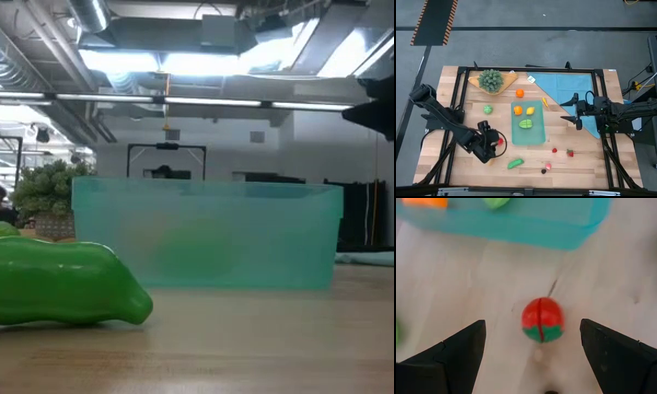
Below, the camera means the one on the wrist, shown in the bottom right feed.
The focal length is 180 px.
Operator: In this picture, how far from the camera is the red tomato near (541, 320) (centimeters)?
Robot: Roughly 15.4 cm from the viewpoint.
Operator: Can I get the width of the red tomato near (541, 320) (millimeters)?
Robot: 39 mm
